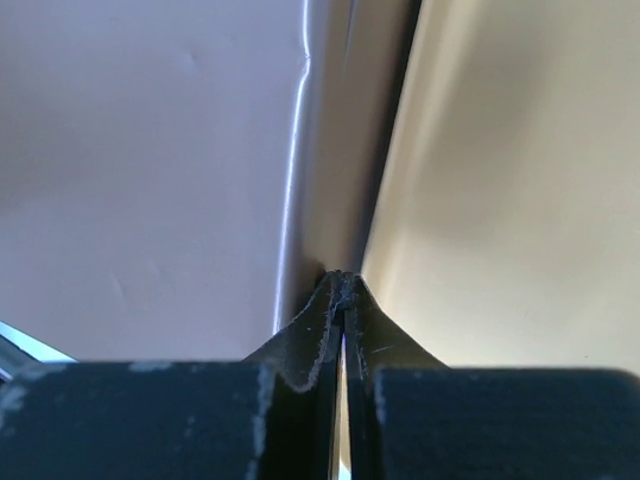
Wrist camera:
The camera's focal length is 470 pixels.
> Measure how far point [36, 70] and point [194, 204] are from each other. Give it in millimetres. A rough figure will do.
~85 millimetres.
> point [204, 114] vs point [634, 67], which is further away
Point [204, 114].
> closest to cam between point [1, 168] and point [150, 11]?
Point [150, 11].
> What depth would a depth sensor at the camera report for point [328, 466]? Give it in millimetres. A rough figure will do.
~66 millimetres.
